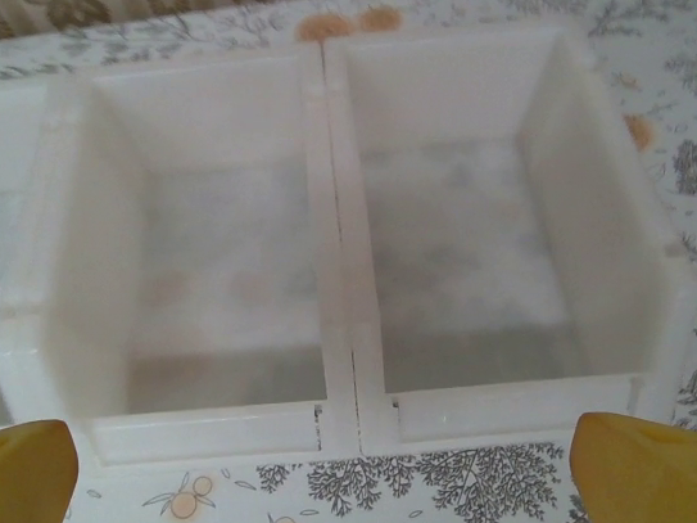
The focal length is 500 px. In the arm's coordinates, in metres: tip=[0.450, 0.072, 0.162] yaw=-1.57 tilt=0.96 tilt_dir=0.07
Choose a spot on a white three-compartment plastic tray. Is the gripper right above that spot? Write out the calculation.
White three-compartment plastic tray: pixel (458, 293)
Going straight down, the gripper lands at: (354, 494)
Error right in the image ≈ 0.057 m
Error up in the image ≈ 0.092 m
Image right, in the arm's axes = (cos(yaw), sin(yaw)) = (cos(-1.57), sin(-1.57)) = (0.001, -1.000)
Image up, in the arm's axes = (-sin(yaw), cos(yaw)) = (1.000, 0.001)
Move = error right * image right + error up * image up = 0.057 * (0.001, -1.000) + 0.092 * (1.000, 0.001) = (0.092, -0.057) m
Goal = tip + move = (0.450, 0.072) + (0.092, -0.057) = (0.542, 0.015) m
Length of the move = sqrt(0.092^2 + (-0.057)^2) = 0.108 m
Lined up (within 0.02 m)? 0.108 >= 0.02, so no
